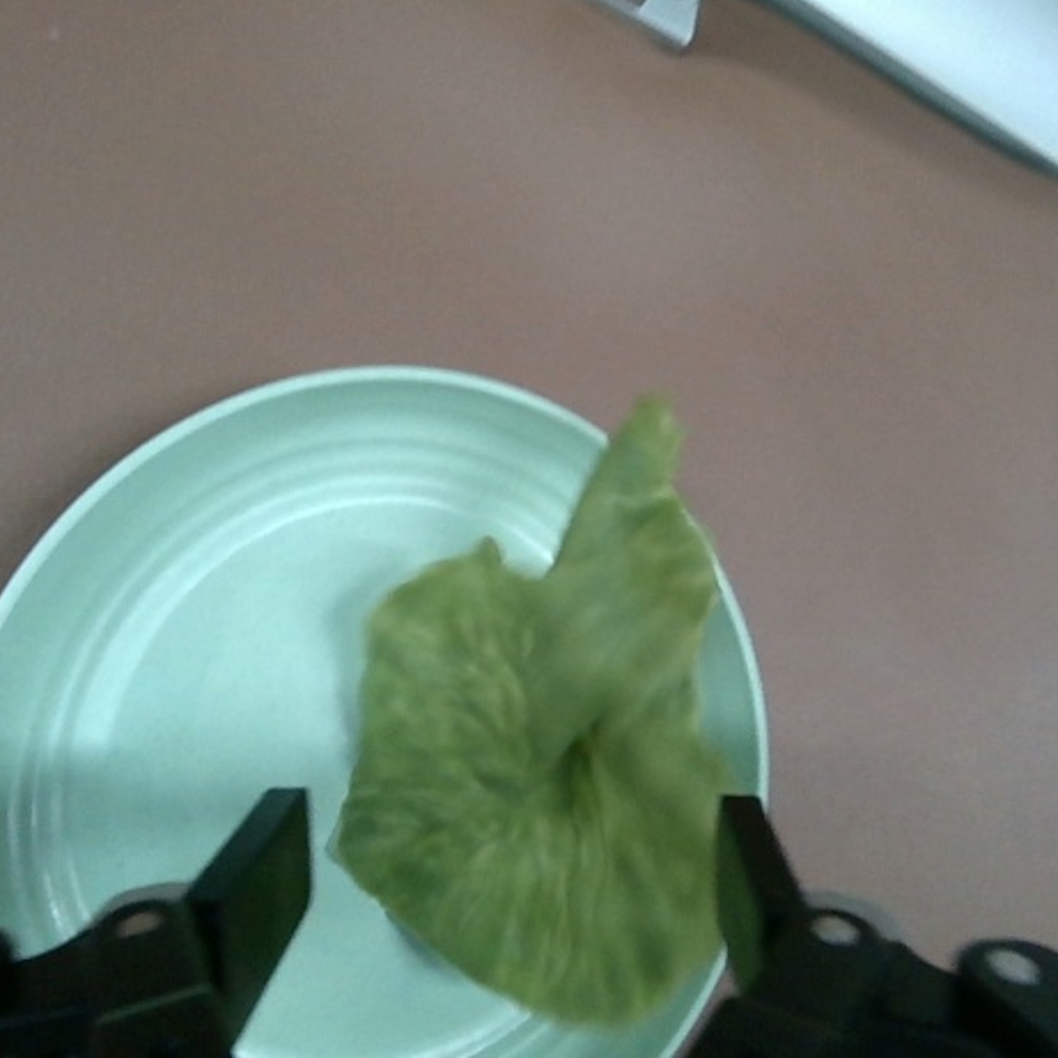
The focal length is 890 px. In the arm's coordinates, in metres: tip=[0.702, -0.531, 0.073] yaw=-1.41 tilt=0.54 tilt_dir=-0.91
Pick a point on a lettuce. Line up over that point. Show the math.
Lettuce: at (529, 818)
Spot straight below the gripper: (439, 819)
Gap right in the picture ≈ 0.018 m
Gap up in the picture ≈ 0.000 m
Picture right, in the arm's axes = (cos(yaw), sin(yaw)) = (cos(-1.41), sin(-1.41)) = (0.160, -0.987)
Picture up, in the arm's axes = (-sin(yaw), cos(yaw)) = (0.987, 0.160)
Move = gap right × picture right + gap up × picture up = 0.018 × (0.160, -0.987) + 0.000 × (0.987, 0.160) = (0.003, -0.018) m
Target = tip + move = (0.702, -0.531) + (0.003, -0.018) = (0.705, -0.549) m
Distance to move = √(0.003² + (-0.018)²) = 0.018 m
Lined up to begin with (within 0.02 m)? 0.018 < 0.02, so yes
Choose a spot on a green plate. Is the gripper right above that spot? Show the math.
Green plate: at (161, 673)
Spot straight below the gripper: (439, 819)
Gap right in the picture ≈ -0.058 m
Gap up in the picture ≈ 0.034 m
Picture right, in the arm's axes = (cos(yaw), sin(yaw)) = (cos(-1.41), sin(-1.41)) = (0.160, -0.987)
Picture up, in the arm's axes = (-sin(yaw), cos(yaw)) = (0.987, 0.160)
Move = gap right × picture right + gap up × picture up = -0.058 × (0.160, -0.987) + 0.034 × (0.987, 0.160) = (0.024, 0.063) m
Target = tip + move = (0.702, -0.531) + (0.024, 0.063) = (0.726, -0.468) m
Distance to move = √(0.024² + 0.063²) = 0.067 m
Lined up (within 0.02 m)? 0.067 ≥ 0.02, so no
